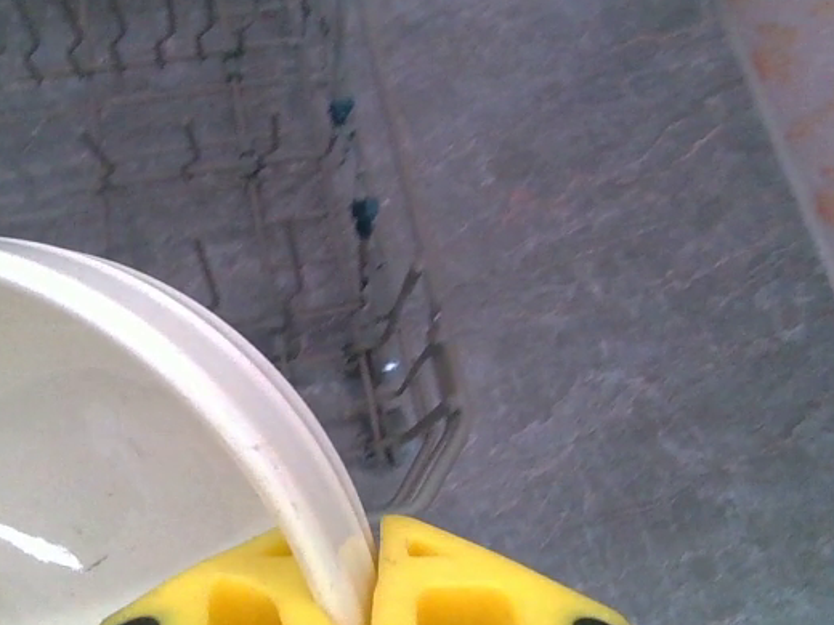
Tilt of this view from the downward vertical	21°
